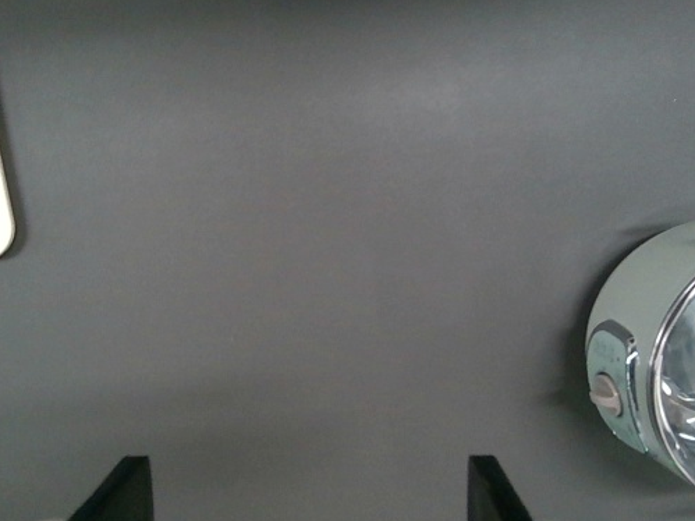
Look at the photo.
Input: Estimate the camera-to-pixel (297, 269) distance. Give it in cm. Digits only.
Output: 55.8
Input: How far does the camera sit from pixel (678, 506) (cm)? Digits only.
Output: 58.7
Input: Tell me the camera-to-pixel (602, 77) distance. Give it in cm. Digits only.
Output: 54.0
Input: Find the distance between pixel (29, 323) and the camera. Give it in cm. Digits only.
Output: 56.2
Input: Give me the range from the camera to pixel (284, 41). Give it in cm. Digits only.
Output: 53.5
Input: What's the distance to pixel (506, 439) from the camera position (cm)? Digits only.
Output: 57.8
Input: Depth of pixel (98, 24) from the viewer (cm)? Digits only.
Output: 53.3
